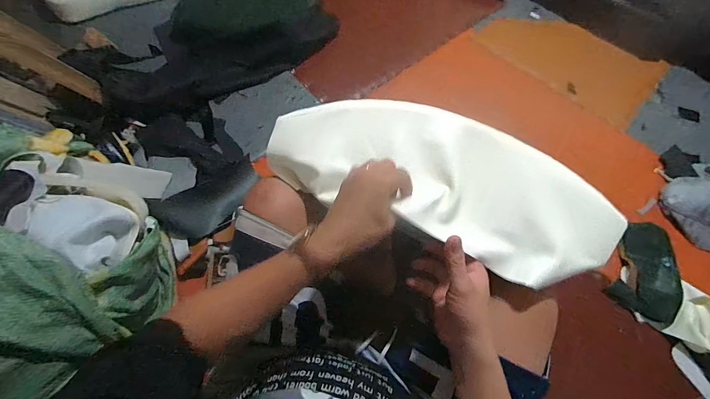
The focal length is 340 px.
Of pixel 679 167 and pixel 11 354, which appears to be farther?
pixel 679 167

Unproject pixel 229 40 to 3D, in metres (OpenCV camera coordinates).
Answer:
(-0.445, -0.561, 1.185)

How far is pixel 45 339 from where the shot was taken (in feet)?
1.61

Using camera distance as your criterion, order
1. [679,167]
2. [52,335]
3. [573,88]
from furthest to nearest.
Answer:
[573,88] > [679,167] > [52,335]

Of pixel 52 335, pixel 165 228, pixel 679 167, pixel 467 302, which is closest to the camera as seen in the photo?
pixel 467 302

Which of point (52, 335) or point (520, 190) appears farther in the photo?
point (52, 335)

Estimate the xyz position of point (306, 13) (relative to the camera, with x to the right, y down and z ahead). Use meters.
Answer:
(-0.175, -0.677, 1.221)

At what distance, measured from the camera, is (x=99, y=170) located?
665 millimetres

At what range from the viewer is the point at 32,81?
3.246 ft

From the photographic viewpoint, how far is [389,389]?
1.428 ft

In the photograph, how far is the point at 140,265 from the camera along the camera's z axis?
0.61 metres

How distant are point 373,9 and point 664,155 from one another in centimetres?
120.4

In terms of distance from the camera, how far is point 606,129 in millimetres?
1109

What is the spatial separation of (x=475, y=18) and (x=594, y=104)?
59.0 cm

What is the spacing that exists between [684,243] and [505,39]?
0.83 metres

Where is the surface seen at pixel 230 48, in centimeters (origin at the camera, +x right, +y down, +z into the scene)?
(-43.5, -53.2, 117.8)

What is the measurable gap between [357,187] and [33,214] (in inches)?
21.23

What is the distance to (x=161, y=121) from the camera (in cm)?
98.9

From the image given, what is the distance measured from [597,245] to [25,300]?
2.565 feet

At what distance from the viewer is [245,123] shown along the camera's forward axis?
1.05 m

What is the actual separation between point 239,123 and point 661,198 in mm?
1275

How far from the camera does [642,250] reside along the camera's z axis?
91.2 centimetres

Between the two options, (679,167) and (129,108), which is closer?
(129,108)
